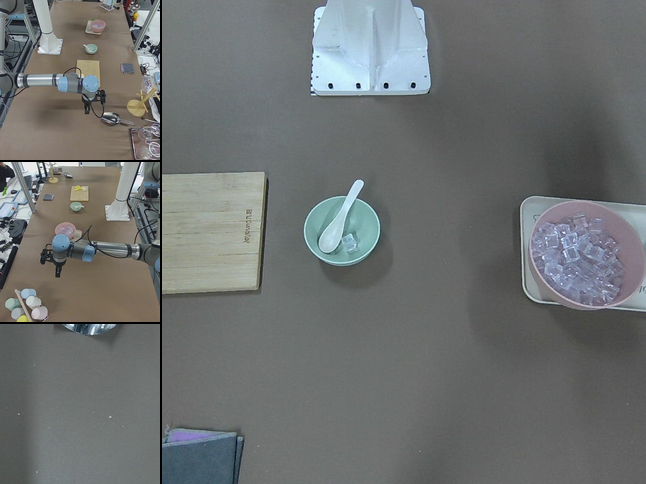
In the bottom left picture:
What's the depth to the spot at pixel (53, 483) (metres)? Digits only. 0.352
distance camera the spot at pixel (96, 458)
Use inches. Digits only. 13.8
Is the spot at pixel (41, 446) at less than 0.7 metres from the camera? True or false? True
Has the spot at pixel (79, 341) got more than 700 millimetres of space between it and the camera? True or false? False
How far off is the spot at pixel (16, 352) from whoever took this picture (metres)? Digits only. 0.336
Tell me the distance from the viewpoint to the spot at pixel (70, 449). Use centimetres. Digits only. 34.9
